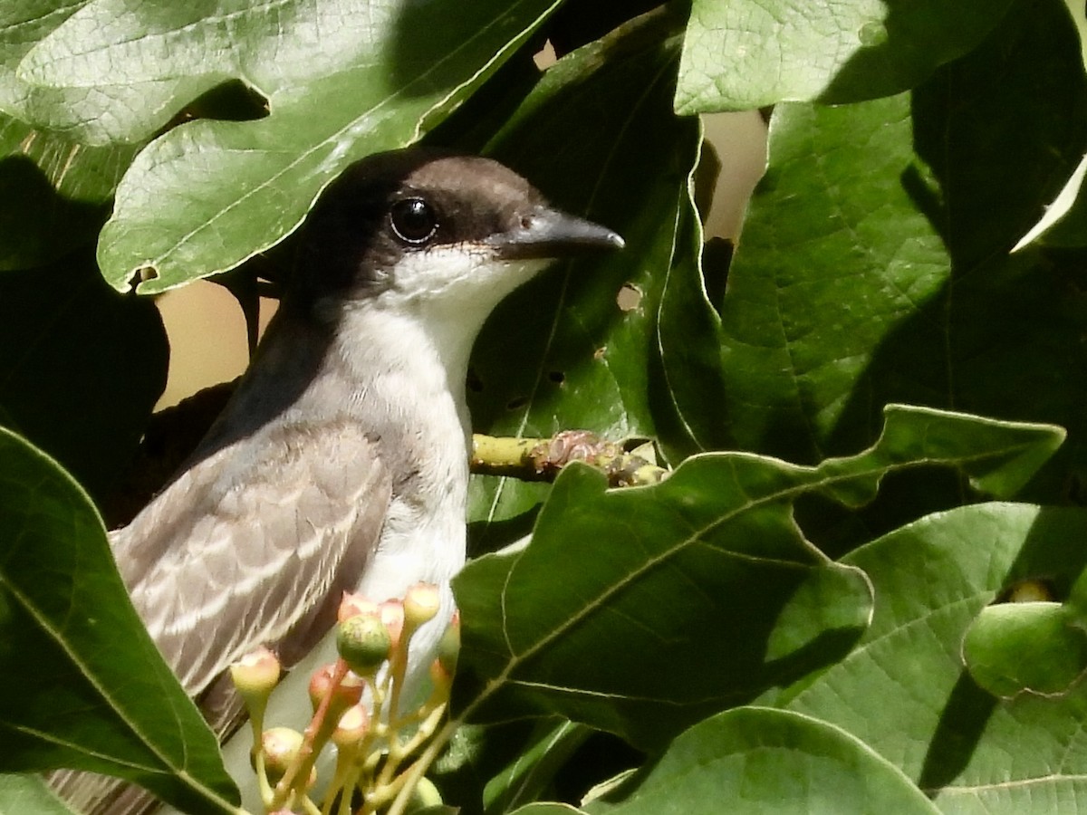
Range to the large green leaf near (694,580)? around 0.27 meters
